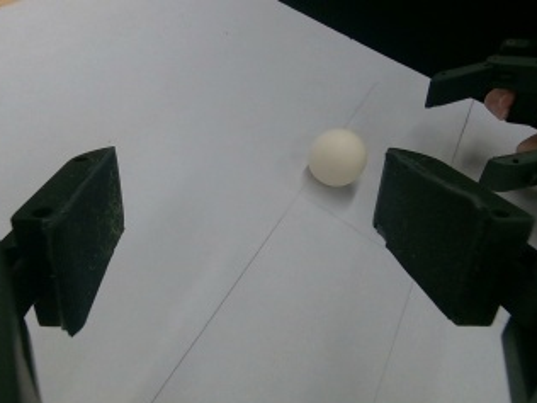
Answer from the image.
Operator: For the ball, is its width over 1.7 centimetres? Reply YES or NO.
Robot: YES
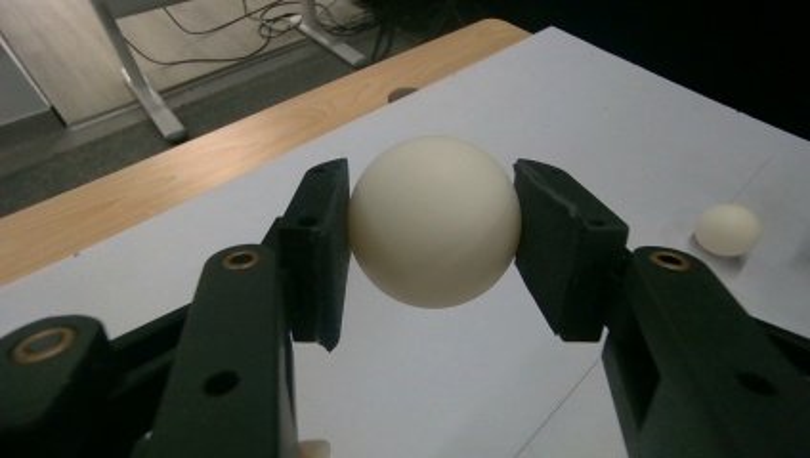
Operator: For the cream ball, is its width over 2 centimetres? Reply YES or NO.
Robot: YES
